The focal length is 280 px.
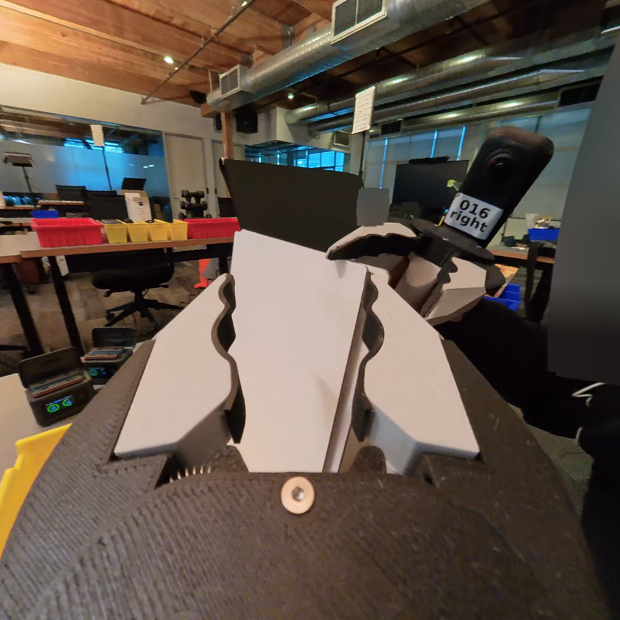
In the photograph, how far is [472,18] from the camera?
3.358 meters

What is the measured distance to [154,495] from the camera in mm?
50

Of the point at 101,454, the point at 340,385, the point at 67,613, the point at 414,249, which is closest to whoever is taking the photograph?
the point at 67,613

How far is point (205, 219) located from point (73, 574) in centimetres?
206.1

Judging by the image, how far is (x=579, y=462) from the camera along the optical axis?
1.354ft

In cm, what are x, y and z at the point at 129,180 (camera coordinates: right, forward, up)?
(-236.9, 355.3, 170.4)

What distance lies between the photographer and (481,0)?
7.424 feet

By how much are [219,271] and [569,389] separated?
2.231 m

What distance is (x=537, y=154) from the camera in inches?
7.63

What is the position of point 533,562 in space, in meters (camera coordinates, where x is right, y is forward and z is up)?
(0.036, 0.047, -0.041)

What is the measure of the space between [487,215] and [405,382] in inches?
8.68

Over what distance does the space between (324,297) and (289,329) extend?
0.152 ft

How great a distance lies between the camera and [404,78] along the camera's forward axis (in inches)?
184.26

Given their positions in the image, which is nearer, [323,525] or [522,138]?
[323,525]

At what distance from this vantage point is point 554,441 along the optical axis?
445 millimetres

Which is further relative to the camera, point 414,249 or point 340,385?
point 414,249

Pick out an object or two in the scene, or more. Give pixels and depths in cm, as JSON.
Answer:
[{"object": "office chair", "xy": [132, 278], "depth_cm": 193.7}]

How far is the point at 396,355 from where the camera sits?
0.285 ft
